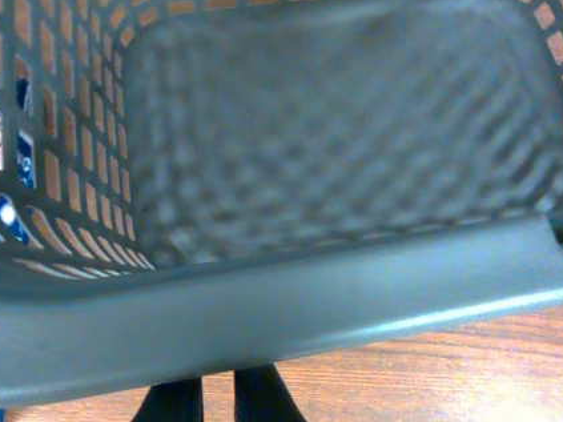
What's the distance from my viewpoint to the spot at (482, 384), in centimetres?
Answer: Close to 34.8 cm.
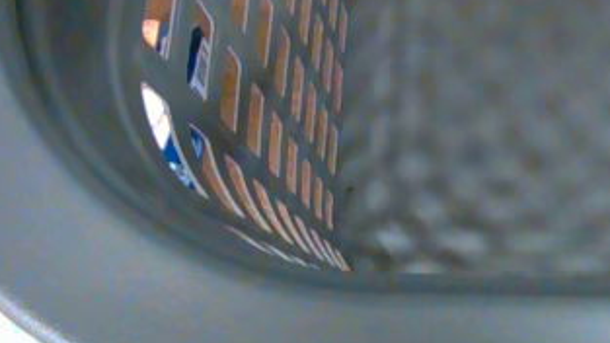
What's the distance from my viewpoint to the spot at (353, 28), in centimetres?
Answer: Close to 36.8 cm.
